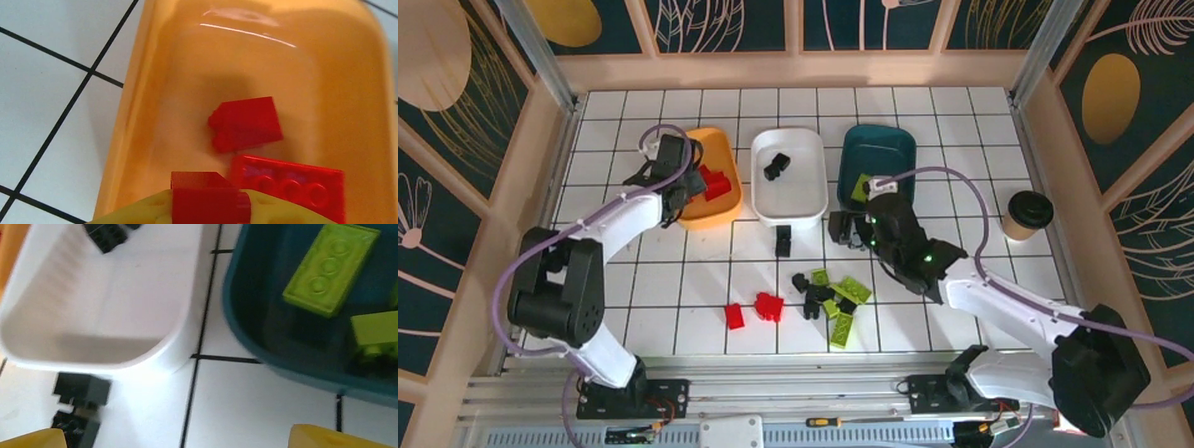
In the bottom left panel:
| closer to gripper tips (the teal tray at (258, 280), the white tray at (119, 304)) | teal tray |
